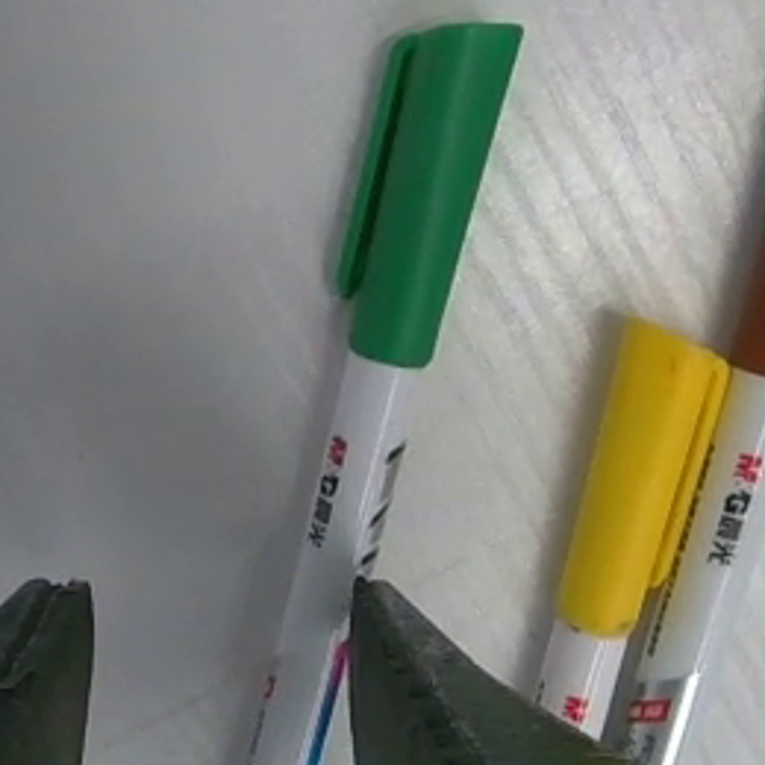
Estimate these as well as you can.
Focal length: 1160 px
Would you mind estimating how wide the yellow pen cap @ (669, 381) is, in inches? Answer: 0.6in
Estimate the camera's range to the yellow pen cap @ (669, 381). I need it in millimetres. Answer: 142mm
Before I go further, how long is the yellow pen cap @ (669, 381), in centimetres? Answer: 4.0cm
